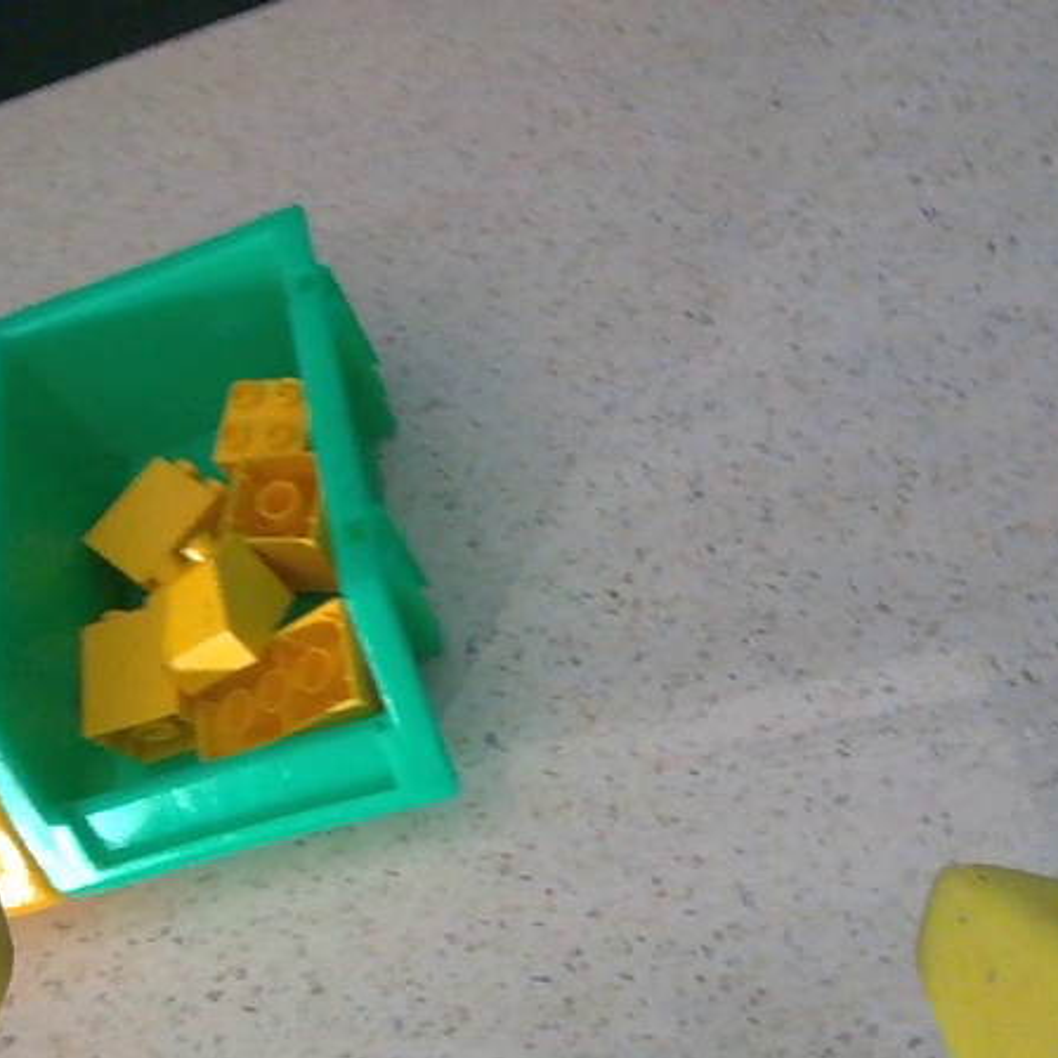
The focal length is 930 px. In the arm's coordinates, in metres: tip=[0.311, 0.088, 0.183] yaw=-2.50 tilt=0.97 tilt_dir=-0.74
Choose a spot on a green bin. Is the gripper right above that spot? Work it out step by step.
Green bin: at (256, 804)
Spot straight below the gripper: (636, 1009)
Error right in the image: about -0.094 m
Error up in the image: about 0.051 m
Image right, in the arm's axes = (cos(yaw), sin(yaw)) = (cos(-2.50), sin(-2.50)) = (-0.801, -0.598)
Image up, in the arm's axes = (-sin(yaw), cos(yaw)) = (0.598, -0.801)
Move = error right * image right + error up * image up = -0.094 * (-0.801, -0.598) + 0.051 * (0.598, -0.801) = (0.106, 0.015) m
Goal = tip + move = (0.311, 0.088) + (0.106, 0.015) = (0.417, 0.103) m
Distance to move = sqrt(0.106^2 + 0.015^2) = 0.107 m
Lined up (within 0.02 m)? 0.107 >= 0.02, so no
